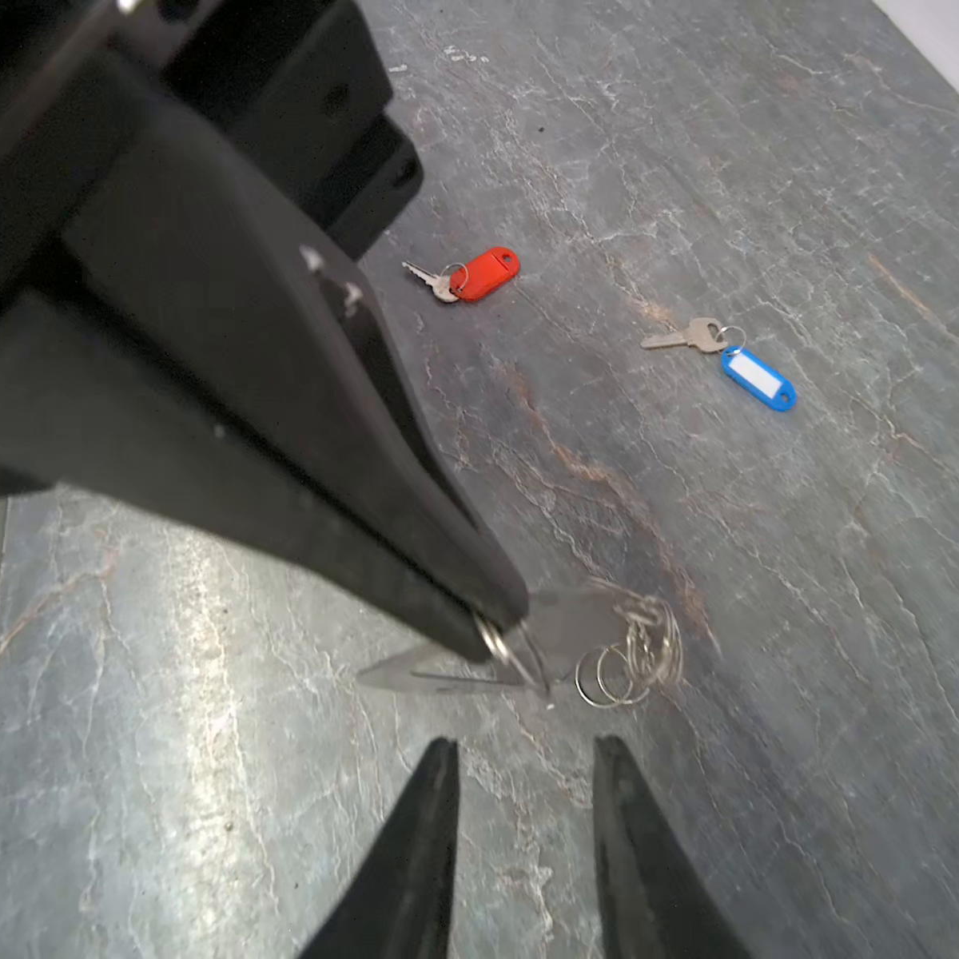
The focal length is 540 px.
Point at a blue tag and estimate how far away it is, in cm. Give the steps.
Position in the image: (748, 371)
Opposite edges: (724, 351), (793, 404)
Apparent size = √((793 - 724)² + (404 - 351)²) = 87 px
Real size ≈ 4.8 cm
Distance from the camera = focal length × real size / apparent size = 540 × 4.8 / 87 = 29.8 cm
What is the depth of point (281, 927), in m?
0.192
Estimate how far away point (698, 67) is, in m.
0.445
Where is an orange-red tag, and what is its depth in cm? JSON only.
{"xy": [492, 268], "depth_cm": 32.6}
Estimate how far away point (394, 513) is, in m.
0.080
